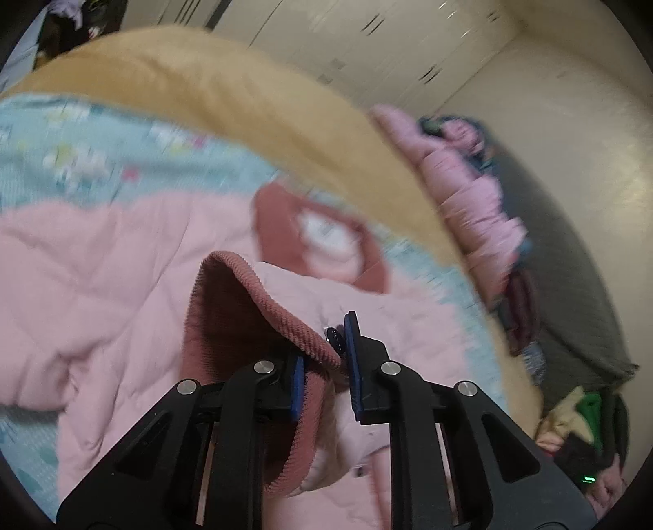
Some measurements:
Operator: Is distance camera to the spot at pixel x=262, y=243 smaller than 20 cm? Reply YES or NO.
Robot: NO
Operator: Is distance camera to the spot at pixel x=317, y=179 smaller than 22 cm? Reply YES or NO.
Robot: NO
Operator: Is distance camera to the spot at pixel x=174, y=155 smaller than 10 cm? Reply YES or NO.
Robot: NO
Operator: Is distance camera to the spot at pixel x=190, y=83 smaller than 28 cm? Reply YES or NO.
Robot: NO
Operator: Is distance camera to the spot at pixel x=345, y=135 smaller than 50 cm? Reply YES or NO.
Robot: NO
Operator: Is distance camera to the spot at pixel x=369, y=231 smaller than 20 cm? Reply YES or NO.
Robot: NO
